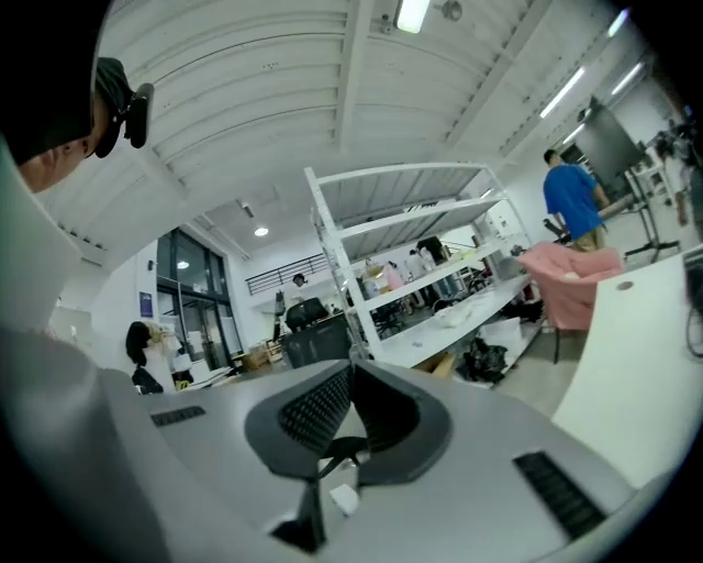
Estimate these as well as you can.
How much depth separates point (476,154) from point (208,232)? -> 2.22 m
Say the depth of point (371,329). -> 0.80 m
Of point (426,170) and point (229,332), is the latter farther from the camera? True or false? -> true
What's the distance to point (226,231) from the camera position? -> 5.13 m
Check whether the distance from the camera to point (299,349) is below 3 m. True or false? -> true
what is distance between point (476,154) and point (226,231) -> 7.59 m
